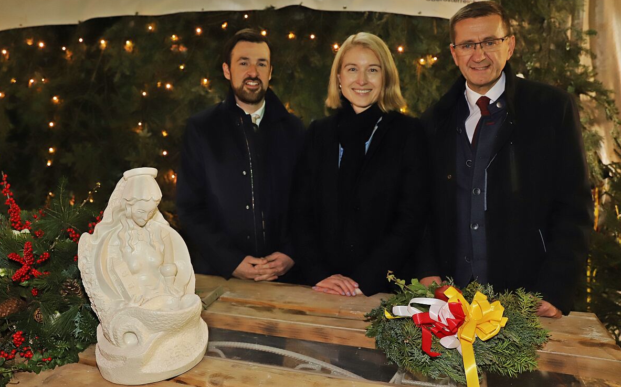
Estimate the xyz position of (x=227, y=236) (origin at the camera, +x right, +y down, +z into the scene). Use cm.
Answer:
(-50, 26, 323)

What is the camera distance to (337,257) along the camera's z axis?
9.08ft

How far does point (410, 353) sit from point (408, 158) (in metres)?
1.05

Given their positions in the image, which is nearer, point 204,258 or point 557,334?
point 557,334

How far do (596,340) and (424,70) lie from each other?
6.96 ft

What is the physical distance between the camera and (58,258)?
83.8 inches

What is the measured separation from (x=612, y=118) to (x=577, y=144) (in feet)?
4.54

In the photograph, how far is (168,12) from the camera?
152 inches

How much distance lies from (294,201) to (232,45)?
3.64 feet

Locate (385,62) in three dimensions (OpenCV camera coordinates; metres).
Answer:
(0.38, -0.66, 2.70)

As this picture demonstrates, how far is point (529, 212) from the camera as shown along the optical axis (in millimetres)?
2566

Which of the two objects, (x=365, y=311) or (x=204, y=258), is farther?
(x=204, y=258)

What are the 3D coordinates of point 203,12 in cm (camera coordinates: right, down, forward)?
(-79, -135, 400)

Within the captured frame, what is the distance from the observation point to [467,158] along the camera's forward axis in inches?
100

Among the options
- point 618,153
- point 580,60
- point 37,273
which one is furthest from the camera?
point 580,60

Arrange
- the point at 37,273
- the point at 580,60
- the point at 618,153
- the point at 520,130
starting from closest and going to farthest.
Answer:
the point at 37,273
the point at 520,130
the point at 618,153
the point at 580,60

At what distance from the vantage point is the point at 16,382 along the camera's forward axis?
179 cm

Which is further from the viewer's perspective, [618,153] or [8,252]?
[618,153]

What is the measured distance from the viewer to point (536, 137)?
252cm

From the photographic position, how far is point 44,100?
448 cm

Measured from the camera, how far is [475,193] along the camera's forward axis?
2.55 m

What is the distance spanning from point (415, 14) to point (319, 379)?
2.54 meters

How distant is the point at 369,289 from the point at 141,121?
2531 millimetres
